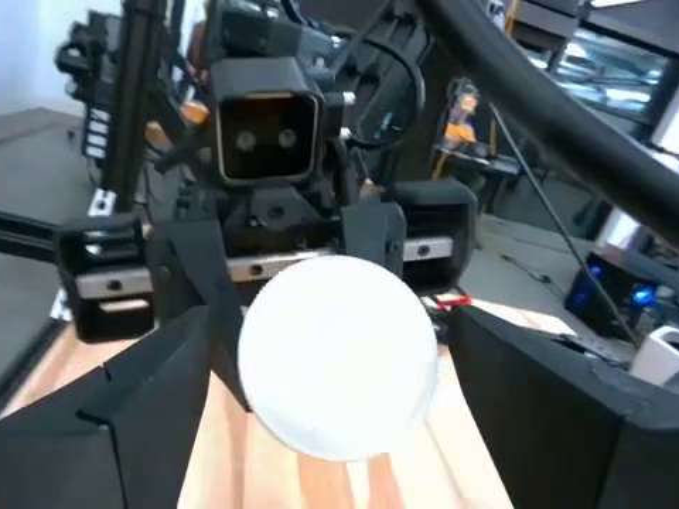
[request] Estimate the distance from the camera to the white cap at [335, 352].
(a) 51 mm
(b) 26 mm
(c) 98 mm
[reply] c
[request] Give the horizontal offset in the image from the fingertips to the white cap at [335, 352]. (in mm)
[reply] 2 mm to the left
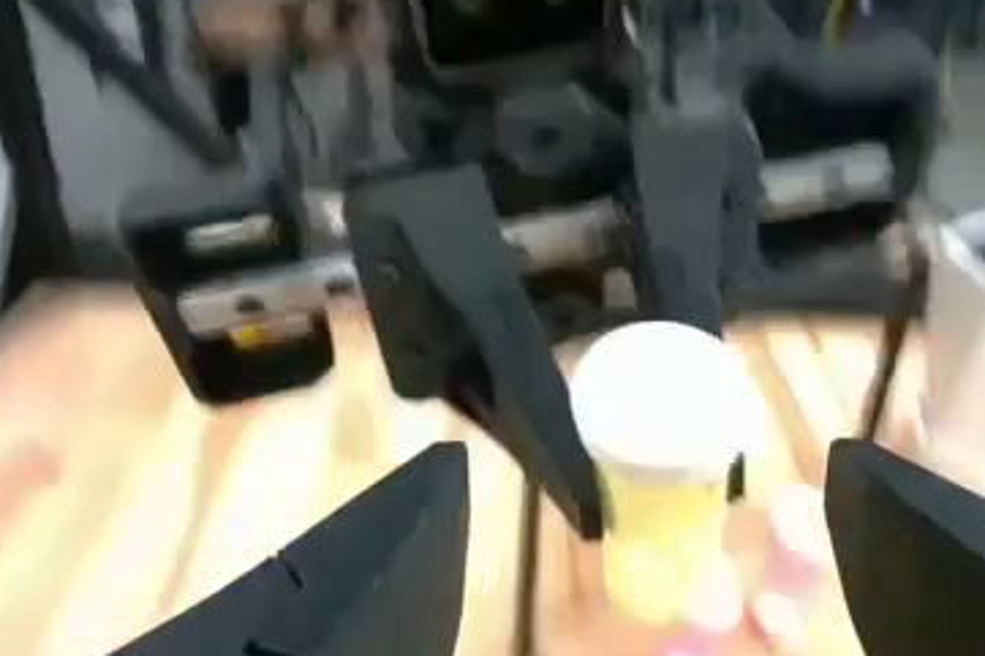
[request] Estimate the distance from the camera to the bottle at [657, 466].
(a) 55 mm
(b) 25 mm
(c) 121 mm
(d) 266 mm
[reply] c
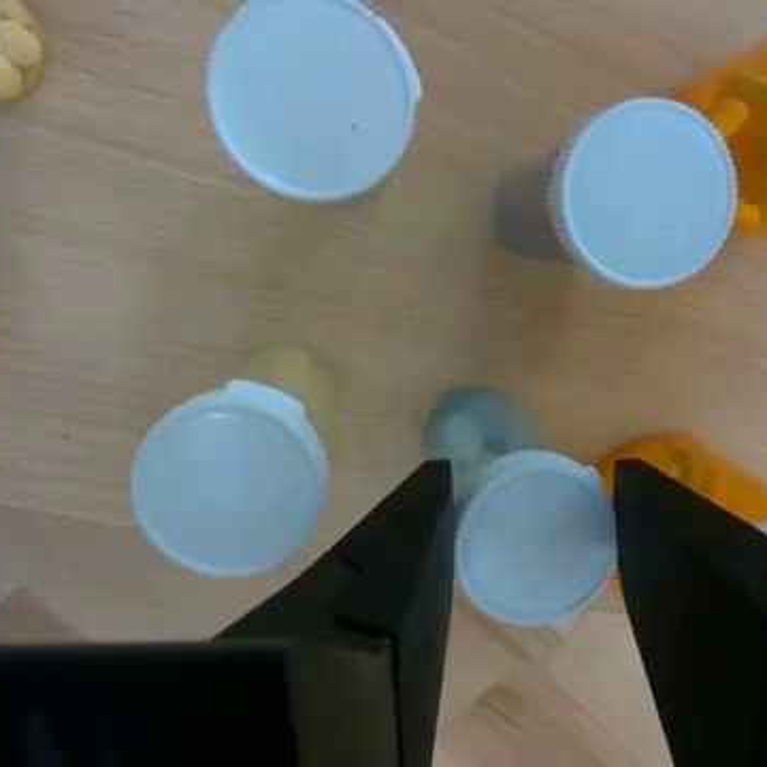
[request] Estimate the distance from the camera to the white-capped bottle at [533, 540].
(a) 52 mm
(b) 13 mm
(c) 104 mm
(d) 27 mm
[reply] c
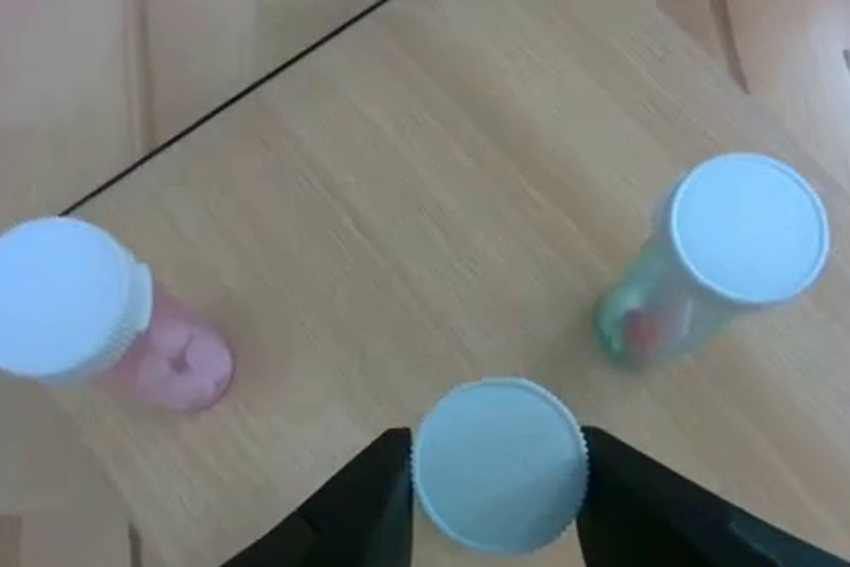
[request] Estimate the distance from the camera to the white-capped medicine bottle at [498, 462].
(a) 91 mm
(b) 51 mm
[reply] a
